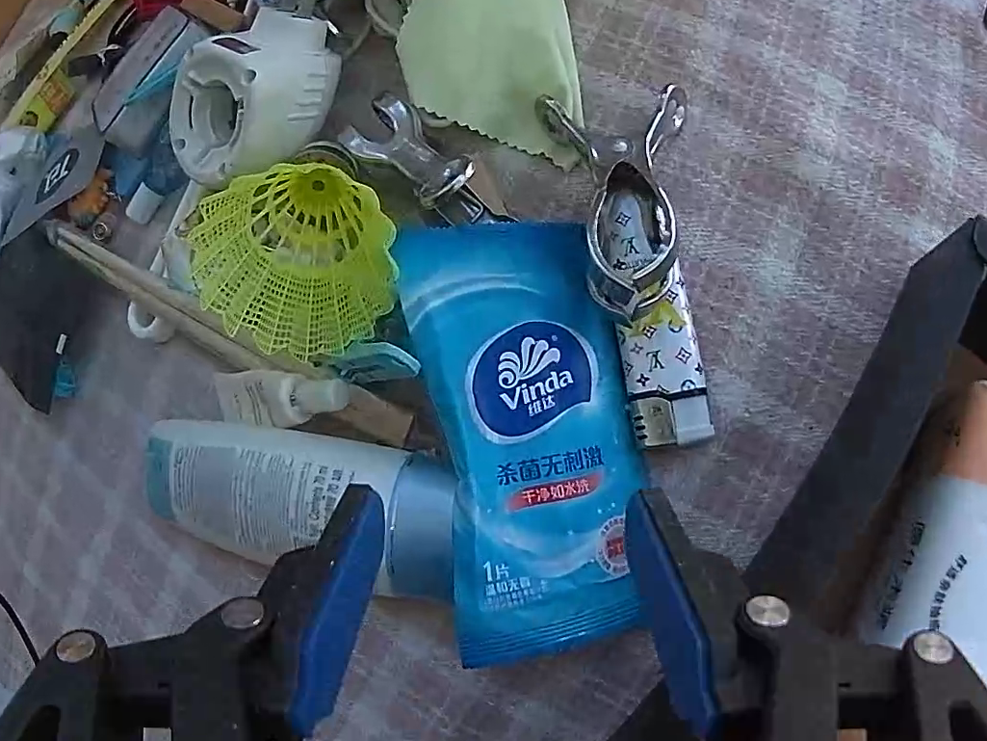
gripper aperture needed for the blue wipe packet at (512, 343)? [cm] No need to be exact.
5 cm
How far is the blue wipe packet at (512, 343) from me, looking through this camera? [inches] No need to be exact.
6 in
